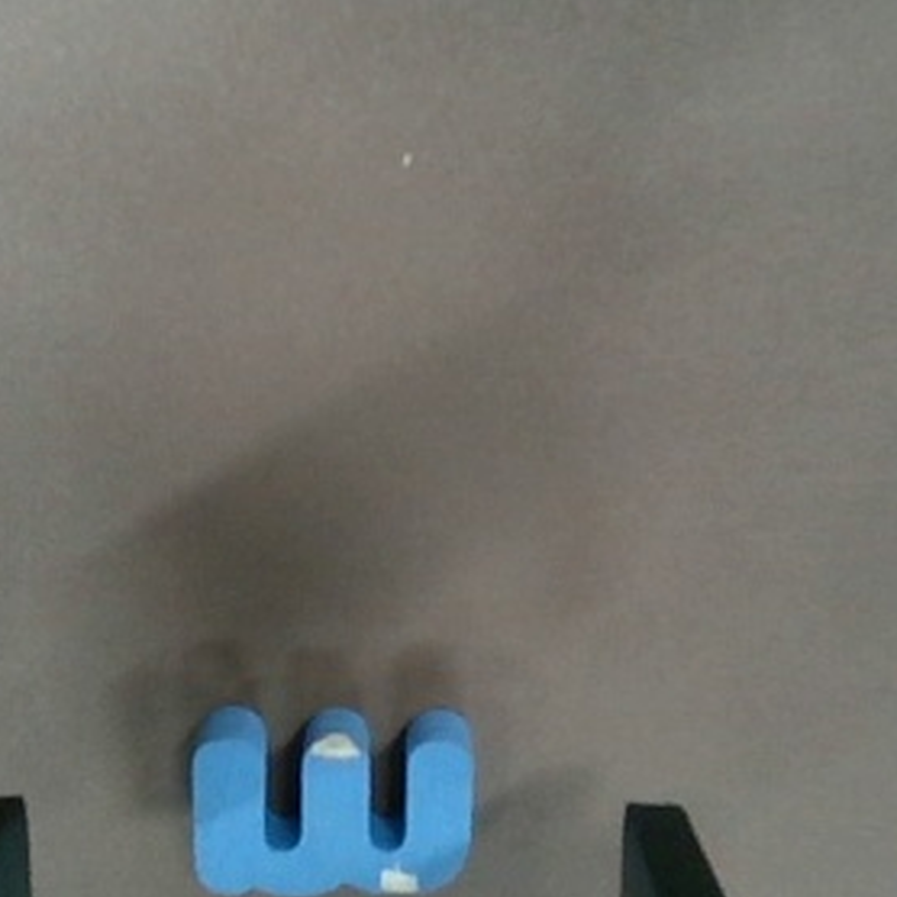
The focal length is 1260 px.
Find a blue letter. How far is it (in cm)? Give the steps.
Location: (333, 805)
Opposite edges: (191, 803), (475, 803)
Apparent size = 475 - 191 = 284 px
Real size ≈ 3.7 cm
Depth = focal length * real size / apparent size = 1260 * 3.7 / 284 = 16.4 cm
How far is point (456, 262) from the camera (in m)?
0.15
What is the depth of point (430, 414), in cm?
15.5
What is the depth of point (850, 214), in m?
0.15
